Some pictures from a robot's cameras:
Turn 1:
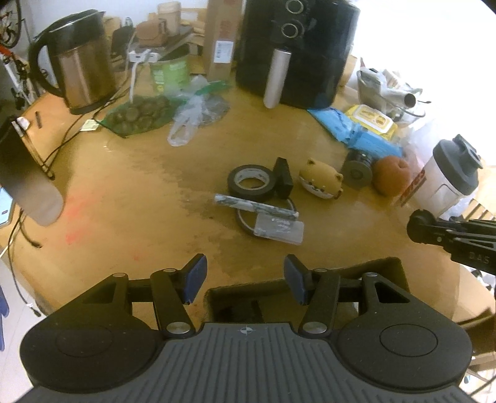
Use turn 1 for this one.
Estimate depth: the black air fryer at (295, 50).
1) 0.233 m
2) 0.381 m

2

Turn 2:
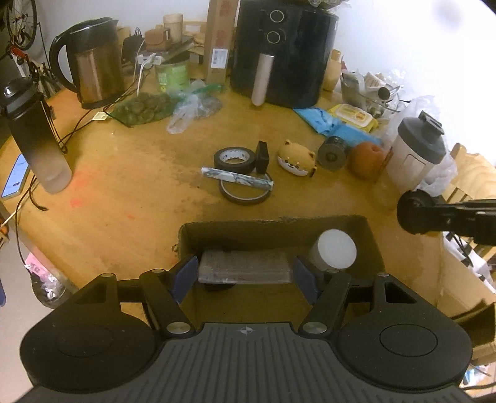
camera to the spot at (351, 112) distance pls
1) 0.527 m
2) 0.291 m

1

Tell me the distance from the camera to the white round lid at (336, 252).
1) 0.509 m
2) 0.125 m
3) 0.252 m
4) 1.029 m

3

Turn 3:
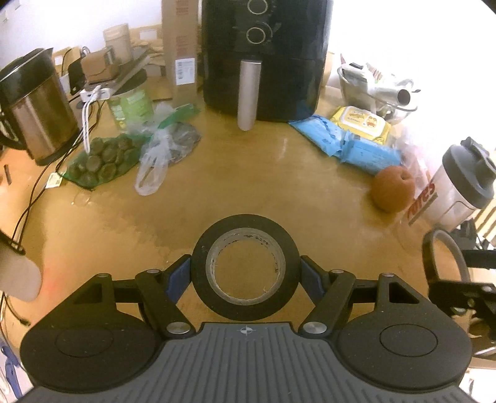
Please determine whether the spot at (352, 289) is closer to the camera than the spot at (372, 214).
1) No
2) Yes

2

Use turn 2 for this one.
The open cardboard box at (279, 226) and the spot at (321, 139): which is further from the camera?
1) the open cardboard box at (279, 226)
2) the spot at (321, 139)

2

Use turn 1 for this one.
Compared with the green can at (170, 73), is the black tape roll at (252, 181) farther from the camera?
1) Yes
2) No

2

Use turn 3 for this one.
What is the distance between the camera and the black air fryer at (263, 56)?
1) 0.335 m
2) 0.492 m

1

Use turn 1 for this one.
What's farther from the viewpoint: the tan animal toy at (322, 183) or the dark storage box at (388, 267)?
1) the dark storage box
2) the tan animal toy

2

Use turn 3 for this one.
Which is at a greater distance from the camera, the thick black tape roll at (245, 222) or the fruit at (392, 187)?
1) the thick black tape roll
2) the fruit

2

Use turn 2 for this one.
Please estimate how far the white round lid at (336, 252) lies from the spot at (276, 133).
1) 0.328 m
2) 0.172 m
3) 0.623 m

1

